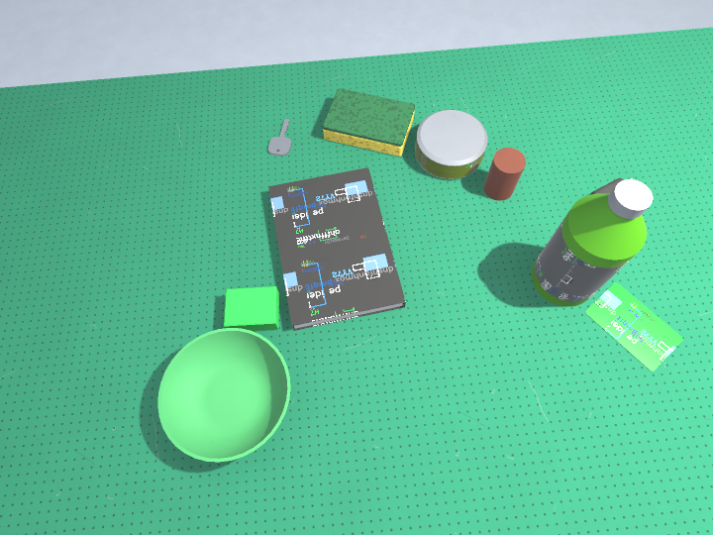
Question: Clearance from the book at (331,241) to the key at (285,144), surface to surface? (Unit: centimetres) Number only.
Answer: 5.3

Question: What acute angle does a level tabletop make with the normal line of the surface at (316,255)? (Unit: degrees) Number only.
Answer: 90

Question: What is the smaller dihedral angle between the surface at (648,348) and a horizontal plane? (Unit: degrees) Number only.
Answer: 0

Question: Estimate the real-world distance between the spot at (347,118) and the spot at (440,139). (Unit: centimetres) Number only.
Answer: 12.0

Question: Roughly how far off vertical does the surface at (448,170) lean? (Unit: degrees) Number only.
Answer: 0

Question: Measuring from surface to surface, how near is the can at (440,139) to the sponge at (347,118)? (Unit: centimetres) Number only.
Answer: 1.3

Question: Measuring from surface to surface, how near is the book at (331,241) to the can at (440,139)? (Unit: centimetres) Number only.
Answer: 6.3

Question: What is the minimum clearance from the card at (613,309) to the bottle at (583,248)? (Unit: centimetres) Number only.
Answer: 0.7

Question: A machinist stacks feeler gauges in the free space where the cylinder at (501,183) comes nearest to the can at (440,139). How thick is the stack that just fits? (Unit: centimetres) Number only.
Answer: 1.8

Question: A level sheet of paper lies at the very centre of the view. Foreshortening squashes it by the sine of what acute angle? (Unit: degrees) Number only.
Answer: 65

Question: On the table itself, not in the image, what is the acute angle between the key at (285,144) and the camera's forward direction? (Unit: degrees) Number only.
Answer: 13

